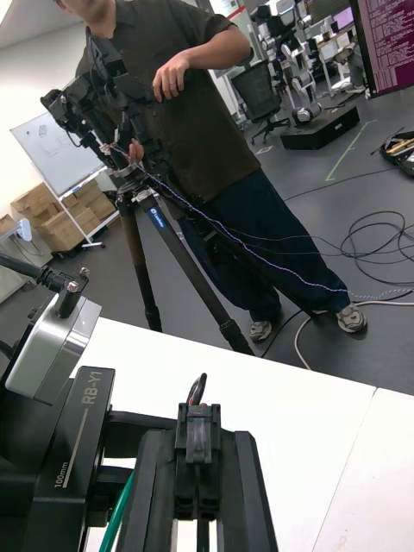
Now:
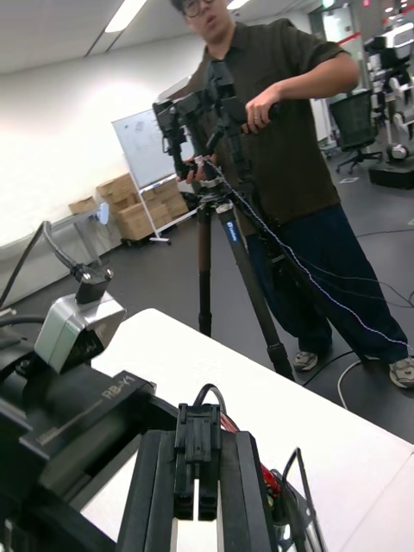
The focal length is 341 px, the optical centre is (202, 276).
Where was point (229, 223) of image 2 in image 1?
[153, 210]
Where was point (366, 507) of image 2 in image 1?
[341, 459]
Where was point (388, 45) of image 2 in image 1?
[272, 13]
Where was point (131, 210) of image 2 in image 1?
[55, 221]
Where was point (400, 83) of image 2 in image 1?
[291, 49]
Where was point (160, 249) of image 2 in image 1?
[95, 254]
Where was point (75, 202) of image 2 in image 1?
out of view
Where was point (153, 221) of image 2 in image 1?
[80, 227]
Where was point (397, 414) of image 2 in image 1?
[352, 358]
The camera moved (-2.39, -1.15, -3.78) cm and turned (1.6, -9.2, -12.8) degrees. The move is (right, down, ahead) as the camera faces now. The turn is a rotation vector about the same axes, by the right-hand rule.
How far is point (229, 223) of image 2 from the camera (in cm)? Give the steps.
Match in image 1: (153, 210)
Lens distortion: small
With the camera's turn undone = (153, 210) rotated by (-1.6, 9.2, 12.8) degrees = (222, 217)
Shift in x = 222 - 229 = -7 px, too small to triangulate
Estimated depth ≈ 95.7 cm
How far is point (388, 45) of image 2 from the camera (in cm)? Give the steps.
Match in image 1: (272, 13)
Lens distortion: too large to triangulate
Estimated depth ≈ 311.5 cm
